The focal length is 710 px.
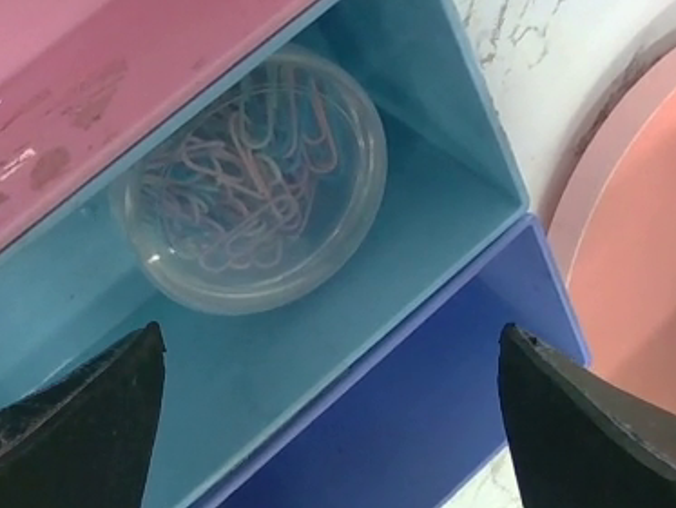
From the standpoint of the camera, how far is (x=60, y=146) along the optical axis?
0.12 m

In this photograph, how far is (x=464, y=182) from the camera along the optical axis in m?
0.17

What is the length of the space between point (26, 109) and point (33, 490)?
0.279ft

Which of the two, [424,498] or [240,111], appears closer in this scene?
[240,111]

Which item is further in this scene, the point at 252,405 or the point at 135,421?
the point at 252,405

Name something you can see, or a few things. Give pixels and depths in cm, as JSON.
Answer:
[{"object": "light blue bin", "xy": [309, 334], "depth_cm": 16.9}, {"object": "pink bin", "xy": [35, 8], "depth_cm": 15.8}, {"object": "dark blue bin", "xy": [432, 425], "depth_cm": 22.4}]

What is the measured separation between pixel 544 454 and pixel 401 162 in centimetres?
9.6

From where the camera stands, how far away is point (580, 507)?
0.10 m

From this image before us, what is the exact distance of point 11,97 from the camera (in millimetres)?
153

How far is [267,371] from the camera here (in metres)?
0.17

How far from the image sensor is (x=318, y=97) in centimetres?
15.8

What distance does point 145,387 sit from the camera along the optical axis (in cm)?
13.4

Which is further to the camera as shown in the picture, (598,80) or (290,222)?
(598,80)

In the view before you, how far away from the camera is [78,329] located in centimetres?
19.9

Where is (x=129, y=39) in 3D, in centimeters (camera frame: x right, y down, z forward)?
(-4.1, -4.3, 14.0)

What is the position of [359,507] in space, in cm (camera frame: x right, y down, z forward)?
(0.7, 7.7, 21.8)

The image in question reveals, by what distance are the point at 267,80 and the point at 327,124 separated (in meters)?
0.02

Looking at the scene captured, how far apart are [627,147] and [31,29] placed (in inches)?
7.61
